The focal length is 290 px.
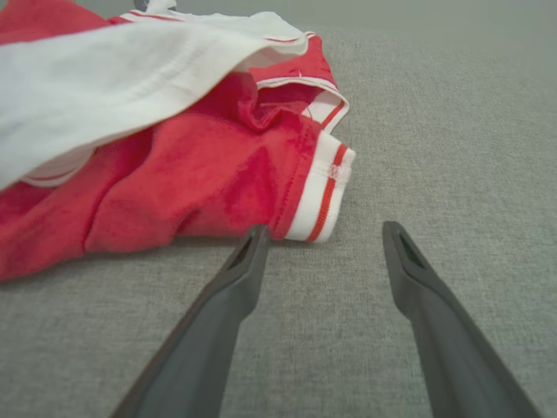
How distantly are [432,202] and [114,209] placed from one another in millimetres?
138

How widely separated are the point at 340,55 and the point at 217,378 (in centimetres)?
23.7

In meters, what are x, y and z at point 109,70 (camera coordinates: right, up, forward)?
(-0.063, 0.052, 0.114)

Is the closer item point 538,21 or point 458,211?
point 458,211

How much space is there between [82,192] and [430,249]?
0.461 feet

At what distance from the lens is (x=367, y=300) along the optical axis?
0.110 meters

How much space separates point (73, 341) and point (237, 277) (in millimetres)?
71

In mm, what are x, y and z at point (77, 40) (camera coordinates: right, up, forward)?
(-75, 63, 112)

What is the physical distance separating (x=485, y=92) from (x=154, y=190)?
237 mm

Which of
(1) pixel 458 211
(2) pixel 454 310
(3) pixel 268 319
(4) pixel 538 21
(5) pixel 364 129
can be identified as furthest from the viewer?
(4) pixel 538 21

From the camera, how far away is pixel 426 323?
0.224ft

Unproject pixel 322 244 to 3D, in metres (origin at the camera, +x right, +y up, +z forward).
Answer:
(0.019, -0.015, 0.124)

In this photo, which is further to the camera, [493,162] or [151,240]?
[493,162]

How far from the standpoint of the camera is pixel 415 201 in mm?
137

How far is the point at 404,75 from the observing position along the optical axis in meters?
0.208

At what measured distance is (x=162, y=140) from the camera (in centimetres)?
11.5

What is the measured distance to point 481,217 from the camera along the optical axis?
5.17 inches

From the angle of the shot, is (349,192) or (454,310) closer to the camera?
(454,310)

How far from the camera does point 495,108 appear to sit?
0.187 m

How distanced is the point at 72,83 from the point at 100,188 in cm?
3.9

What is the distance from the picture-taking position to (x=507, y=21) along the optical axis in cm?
49.3

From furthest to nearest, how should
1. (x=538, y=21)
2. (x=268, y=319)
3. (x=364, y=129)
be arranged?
(x=538, y=21) > (x=364, y=129) > (x=268, y=319)

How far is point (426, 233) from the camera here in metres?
0.127
